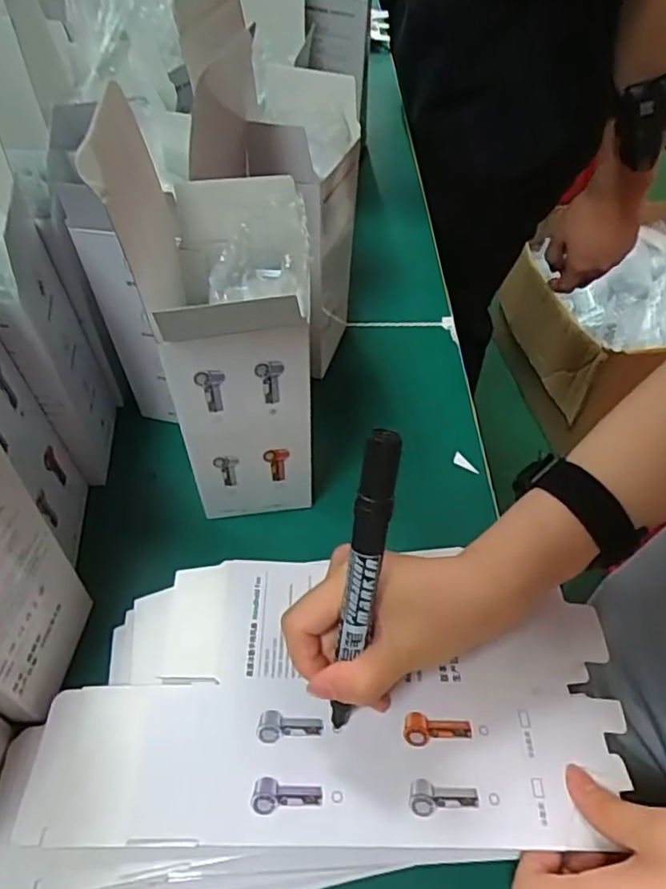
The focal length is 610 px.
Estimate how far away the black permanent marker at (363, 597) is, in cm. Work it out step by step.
Edge pixels: (384, 428), (337, 730)
True span across the line of sight ≈ 13.3 cm
Span in the image = √((384 - 337)² + (730 - 428)²) = 306 px
Distance = focal length · true span / span in the image = 610 · 13.3 / 306 = 26.5 cm
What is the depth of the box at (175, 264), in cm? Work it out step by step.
Edge pixels: (116, 83), (275, 512)
True span across the line of sight ≈ 26.4 cm
Span in the image = √((275 - 116)² + (512 - 83)²) = 458 px
Distance = focal length · true span / span in the image = 610 · 26.4 / 458 = 35.2 cm
